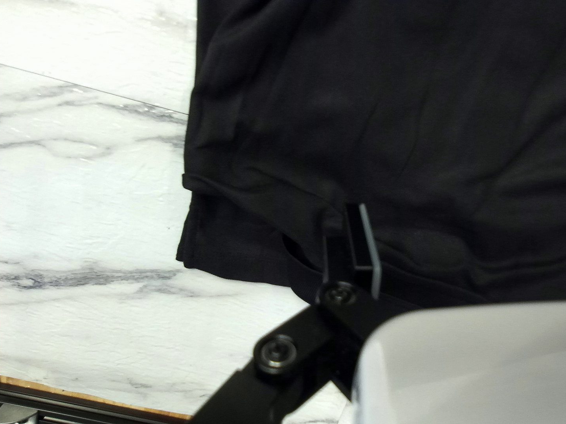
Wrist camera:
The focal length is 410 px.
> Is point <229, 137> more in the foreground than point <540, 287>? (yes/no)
yes
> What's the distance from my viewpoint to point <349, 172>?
About 27.2 cm.
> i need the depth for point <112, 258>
It's about 32.7 cm away.
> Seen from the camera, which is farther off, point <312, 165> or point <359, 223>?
Point <312, 165> is further away.
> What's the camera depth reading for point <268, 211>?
It's 28.0 cm away.
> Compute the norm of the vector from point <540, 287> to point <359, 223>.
Around 24.7 cm.
